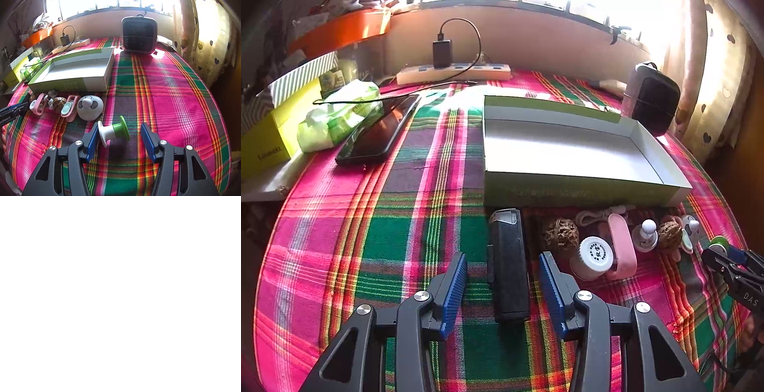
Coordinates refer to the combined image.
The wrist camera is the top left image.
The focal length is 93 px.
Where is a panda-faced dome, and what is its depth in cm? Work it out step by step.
Location: (90, 107)
Edges: (88, 121), (91, 95)
Apparent size = √((91 - 88)² + (121 - 95)²) = 26 px
Actual size ≈ 3.8 cm
Distance = focal length · actual size / apparent size = 93 · 3.8 / 26 = 13.6 cm
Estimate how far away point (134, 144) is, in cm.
11.0
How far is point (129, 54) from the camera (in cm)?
28.0
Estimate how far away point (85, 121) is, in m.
0.134
